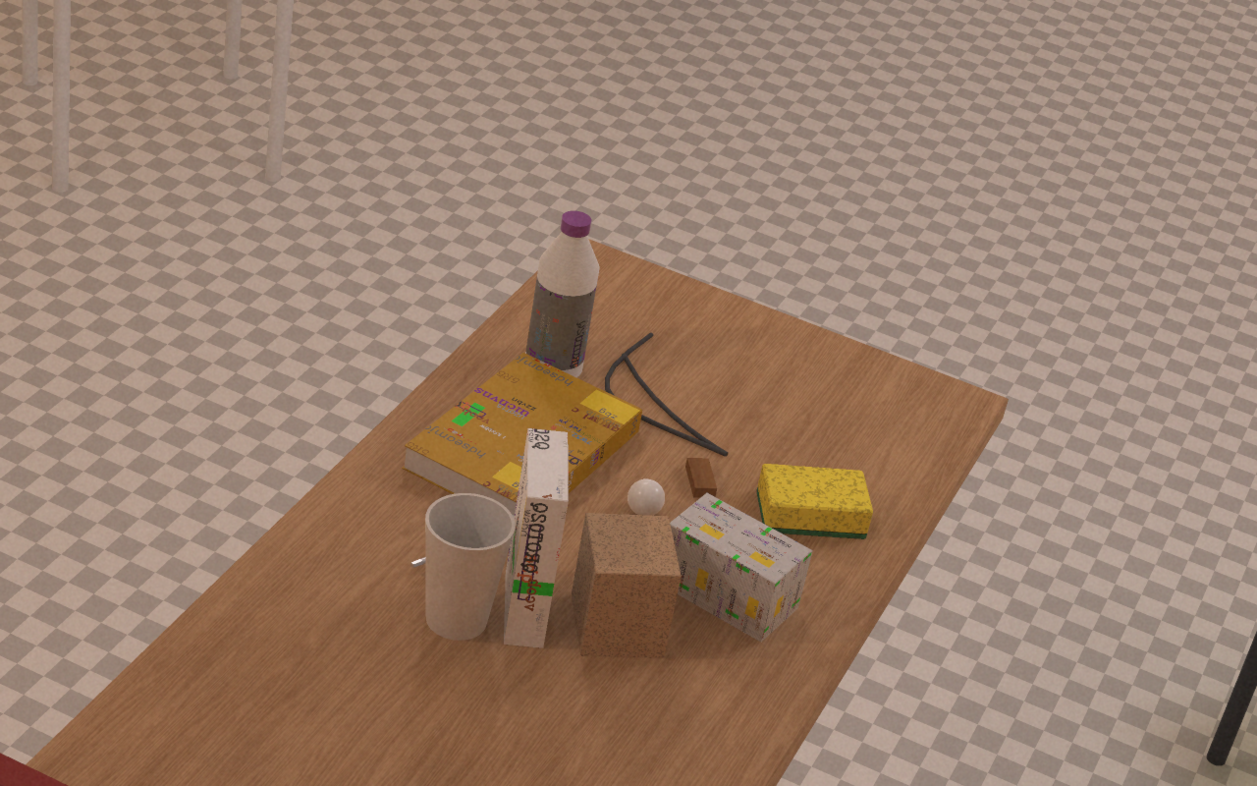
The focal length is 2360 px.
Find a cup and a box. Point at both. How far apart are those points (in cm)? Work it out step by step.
Cup: at (464, 562), depth ≈ 203.3 cm
Box: at (738, 566), depth ≈ 213.3 cm
Difference in the image plane ≈ 24.2 cm
Depth difference = 213.3 − 203.3 = 10.0 cm
Straight-line distance = √(difference in the image plane² + depth difference²) = √(24.2² + 10.0²) = 26.2 cm
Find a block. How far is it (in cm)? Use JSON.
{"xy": [700, 477], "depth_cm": 232.7}
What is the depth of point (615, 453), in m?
2.358
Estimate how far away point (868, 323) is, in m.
4.187
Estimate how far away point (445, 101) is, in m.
4.610
